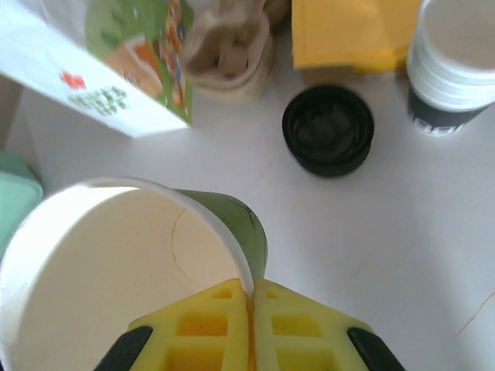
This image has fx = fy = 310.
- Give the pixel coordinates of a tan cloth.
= Not visible
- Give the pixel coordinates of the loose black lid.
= (328, 130)
